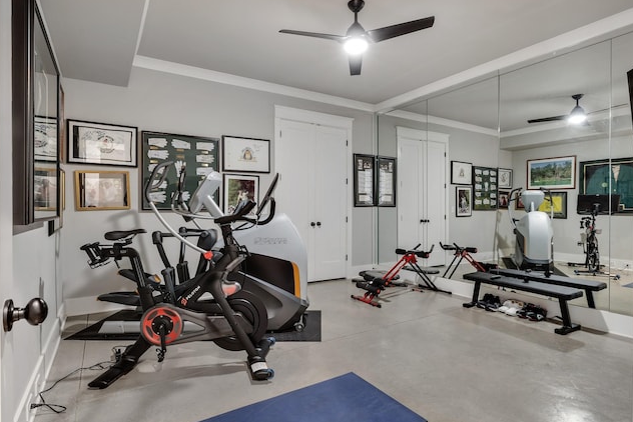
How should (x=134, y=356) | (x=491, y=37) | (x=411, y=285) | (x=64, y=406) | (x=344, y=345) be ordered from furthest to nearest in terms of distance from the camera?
(x=411, y=285), (x=491, y=37), (x=344, y=345), (x=134, y=356), (x=64, y=406)

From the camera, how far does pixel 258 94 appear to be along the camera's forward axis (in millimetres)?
5011

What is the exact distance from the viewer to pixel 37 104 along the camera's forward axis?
6.37 ft

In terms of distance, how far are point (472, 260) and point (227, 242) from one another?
344cm

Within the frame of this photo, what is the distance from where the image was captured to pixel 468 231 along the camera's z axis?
15.8 feet

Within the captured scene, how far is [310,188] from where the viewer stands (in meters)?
5.48

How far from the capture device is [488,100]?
456cm

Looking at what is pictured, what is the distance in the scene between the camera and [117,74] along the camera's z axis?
12.2 feet

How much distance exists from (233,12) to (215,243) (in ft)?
6.97

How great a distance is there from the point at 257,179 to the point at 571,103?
3.77 m

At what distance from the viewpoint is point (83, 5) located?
98.5 inches

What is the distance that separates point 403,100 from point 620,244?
3.38 metres

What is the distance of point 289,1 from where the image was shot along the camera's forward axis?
3.07 metres

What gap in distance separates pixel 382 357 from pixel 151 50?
3961 millimetres

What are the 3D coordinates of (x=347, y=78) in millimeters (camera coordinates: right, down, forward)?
(418, -1823, 4905)

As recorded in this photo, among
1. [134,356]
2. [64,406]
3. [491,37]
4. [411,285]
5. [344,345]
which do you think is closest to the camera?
[64,406]

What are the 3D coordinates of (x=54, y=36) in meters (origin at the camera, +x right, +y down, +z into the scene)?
(-2.15, -1.44, 2.92)

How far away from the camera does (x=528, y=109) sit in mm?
4135

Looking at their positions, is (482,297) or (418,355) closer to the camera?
(418,355)

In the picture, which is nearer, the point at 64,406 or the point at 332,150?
the point at 64,406

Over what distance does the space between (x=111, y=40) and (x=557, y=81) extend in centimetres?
439

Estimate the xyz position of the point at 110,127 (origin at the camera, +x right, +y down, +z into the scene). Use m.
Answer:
(-2.31, -0.94, 4.00)

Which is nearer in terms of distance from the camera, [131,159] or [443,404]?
[443,404]
